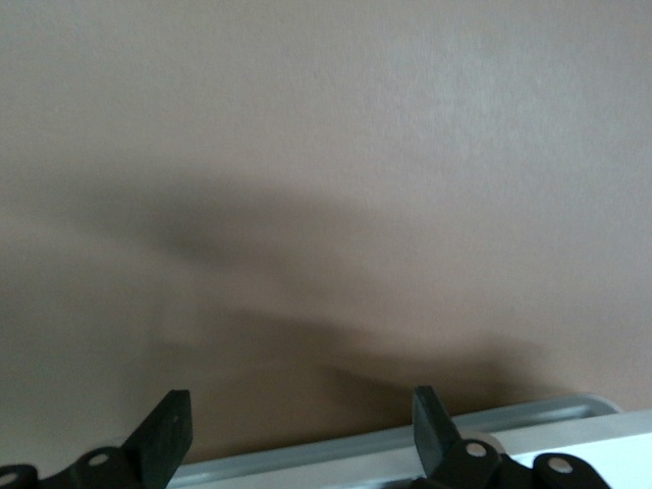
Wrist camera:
Q: Tell me the distance from the viewpoint to the surface at (84, 267). Use a full sentence.
A: The camera sees the surface at (84, 267) at a depth of 0.214 metres.
Q: What's the depth of the surface at (363, 91) in this frame? Use a full sentence.
A: The distance from the camera to the surface at (363, 91) is 0.187 metres.
Q: Looking at this photo, what's the depth of the surface at (474, 108)? Use a full sentence.
A: The surface at (474, 108) is at a depth of 0.187 metres.
